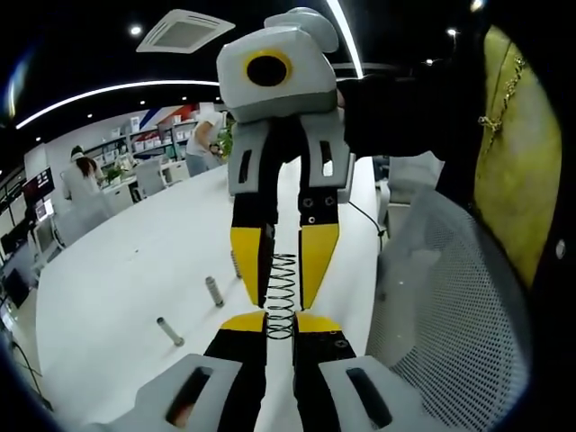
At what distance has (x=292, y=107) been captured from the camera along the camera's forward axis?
11.3cm

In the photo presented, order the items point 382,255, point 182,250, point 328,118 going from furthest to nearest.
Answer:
point 182,250 → point 382,255 → point 328,118

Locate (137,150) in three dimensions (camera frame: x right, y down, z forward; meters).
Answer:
(-3.912, -1.972, 3.711)

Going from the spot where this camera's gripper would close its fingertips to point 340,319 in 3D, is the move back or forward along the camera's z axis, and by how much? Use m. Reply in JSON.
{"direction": "forward", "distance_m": 0.123}

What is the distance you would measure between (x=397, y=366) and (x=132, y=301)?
1.483 ft

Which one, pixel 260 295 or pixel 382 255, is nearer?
pixel 260 295

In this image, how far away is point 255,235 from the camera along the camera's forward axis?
0.108 metres

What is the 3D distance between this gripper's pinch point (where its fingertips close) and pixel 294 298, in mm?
177

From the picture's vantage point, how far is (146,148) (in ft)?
12.894

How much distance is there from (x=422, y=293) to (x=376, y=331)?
85mm

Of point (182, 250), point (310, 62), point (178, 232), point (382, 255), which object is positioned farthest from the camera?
point (178, 232)

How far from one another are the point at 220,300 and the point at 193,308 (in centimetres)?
5.3

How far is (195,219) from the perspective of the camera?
0.581 meters

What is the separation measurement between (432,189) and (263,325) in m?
0.318

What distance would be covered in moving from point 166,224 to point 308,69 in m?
0.644

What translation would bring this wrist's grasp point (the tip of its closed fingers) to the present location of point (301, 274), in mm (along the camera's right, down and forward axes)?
(6, -32, -17)

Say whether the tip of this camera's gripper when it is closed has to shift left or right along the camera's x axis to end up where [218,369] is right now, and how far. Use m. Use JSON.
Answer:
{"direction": "left", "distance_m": 0.027}

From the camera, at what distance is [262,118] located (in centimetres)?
12.4

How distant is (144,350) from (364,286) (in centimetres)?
37.2

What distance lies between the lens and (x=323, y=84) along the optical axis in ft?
0.303

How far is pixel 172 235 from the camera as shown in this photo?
19.57 inches

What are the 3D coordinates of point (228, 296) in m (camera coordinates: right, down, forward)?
(-0.092, 0.121, 0.293)

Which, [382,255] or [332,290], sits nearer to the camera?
[332,290]

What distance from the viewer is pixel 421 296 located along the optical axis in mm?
199

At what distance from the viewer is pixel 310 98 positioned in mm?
104

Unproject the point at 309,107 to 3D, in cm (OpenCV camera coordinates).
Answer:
(1.8, -8.1, 11.3)

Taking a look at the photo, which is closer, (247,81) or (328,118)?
(247,81)
